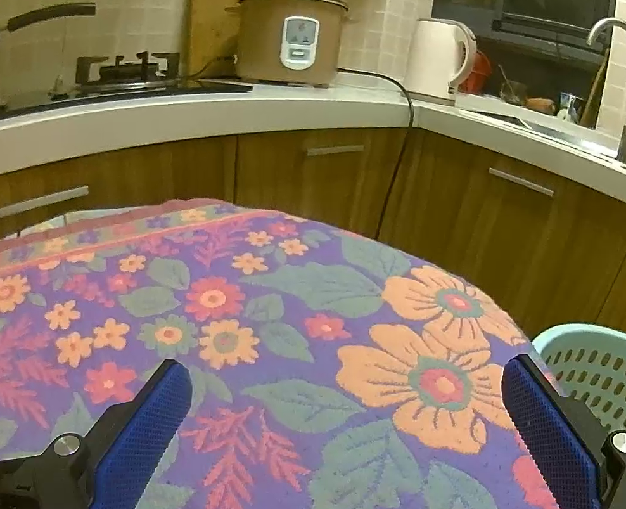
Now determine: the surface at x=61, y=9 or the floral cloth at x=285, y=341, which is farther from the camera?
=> It would be the surface at x=61, y=9.
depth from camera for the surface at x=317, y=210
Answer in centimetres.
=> About 73.2 centimetres.
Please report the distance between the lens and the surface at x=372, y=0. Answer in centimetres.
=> About 114.0 centimetres from the camera.
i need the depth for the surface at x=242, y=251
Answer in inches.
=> Estimated at 13.6 inches.
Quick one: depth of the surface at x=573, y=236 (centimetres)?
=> It's about 62.1 centimetres away.
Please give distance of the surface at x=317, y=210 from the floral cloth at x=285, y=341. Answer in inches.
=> About 19.9 inches, straight-line.
